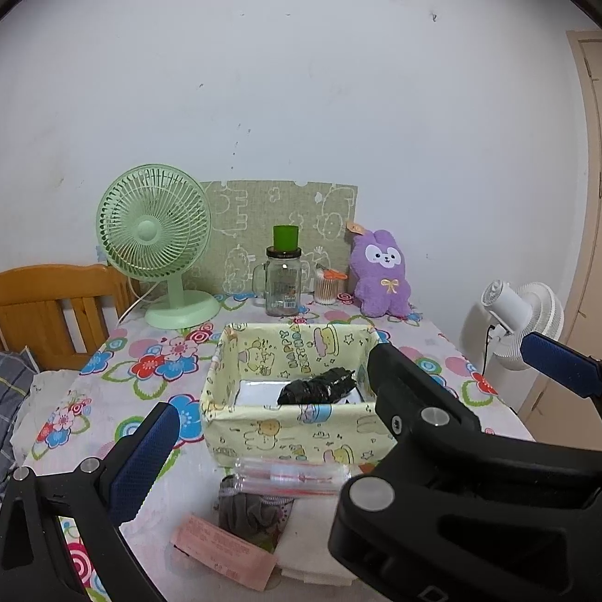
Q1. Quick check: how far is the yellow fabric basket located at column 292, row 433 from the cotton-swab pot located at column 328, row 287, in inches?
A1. The distance is about 17.9 inches.

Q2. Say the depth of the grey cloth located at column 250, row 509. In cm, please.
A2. It's 20.7 centimetres away.

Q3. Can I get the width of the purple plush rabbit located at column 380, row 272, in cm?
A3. About 13.2 centimetres across.

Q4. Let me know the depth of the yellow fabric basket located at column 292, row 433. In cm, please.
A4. 24.4 centimetres or so.

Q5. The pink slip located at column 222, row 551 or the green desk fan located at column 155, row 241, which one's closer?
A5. The pink slip is closer to the camera.

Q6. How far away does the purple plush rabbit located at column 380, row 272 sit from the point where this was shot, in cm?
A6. I'd estimate 60.8 centimetres.

